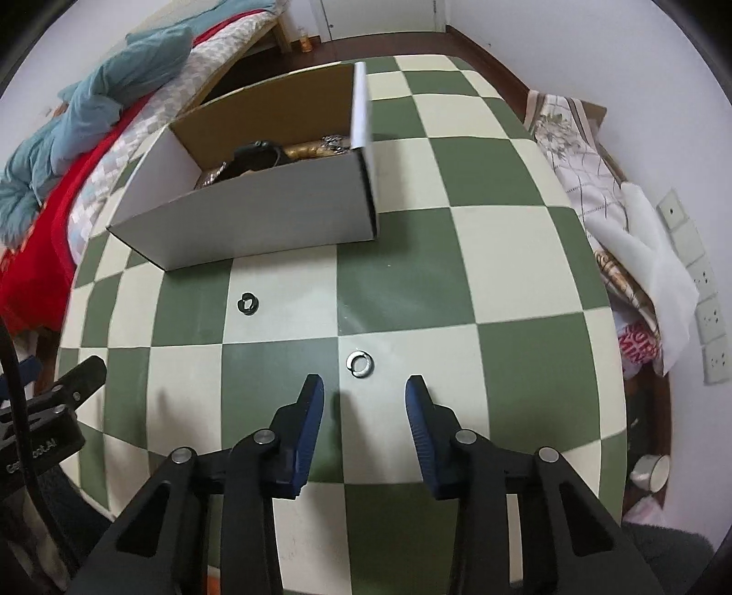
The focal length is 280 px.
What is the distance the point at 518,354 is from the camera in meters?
0.138

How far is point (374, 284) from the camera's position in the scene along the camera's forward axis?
0.535 ft

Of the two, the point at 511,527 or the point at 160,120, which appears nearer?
the point at 511,527

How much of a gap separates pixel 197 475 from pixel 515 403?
146 mm

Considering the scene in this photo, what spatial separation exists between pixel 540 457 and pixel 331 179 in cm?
13.6

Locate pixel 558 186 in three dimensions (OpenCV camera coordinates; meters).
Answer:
(0.156, -0.099, 0.170)

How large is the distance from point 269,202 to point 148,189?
13.3cm

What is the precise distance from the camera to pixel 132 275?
20.3cm

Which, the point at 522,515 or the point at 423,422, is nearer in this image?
the point at 522,515

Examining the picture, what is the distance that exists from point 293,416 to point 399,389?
0.068m

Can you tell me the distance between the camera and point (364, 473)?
129 mm

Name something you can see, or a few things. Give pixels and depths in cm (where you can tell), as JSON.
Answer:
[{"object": "open cardboard box", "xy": [256, 224], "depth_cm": 15.0}, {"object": "cup", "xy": [650, 474]}, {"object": "white bag", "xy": [657, 256]}, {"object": "black band", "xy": [256, 154]}]

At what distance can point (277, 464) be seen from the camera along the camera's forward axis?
0.069 metres

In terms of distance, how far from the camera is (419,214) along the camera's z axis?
0.574 ft

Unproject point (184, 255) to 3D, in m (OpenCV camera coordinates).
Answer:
(-0.130, -0.040, 0.172)

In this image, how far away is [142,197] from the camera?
15.6 cm

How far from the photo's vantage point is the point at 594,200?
1.319 ft
